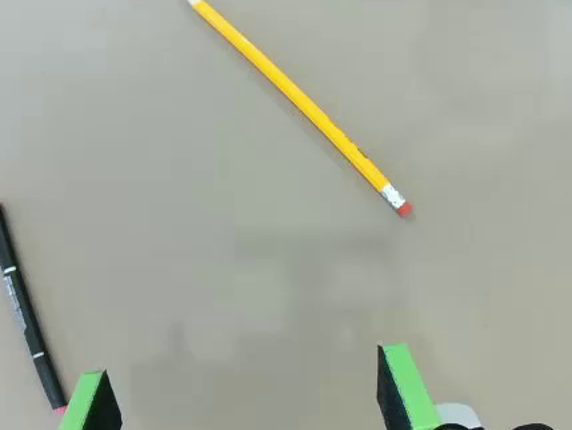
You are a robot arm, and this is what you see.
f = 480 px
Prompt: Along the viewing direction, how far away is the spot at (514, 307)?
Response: 23.8 cm

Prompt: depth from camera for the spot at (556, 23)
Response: 25.8 cm

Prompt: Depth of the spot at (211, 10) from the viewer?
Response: 26.8 cm

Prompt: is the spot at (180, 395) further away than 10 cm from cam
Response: yes

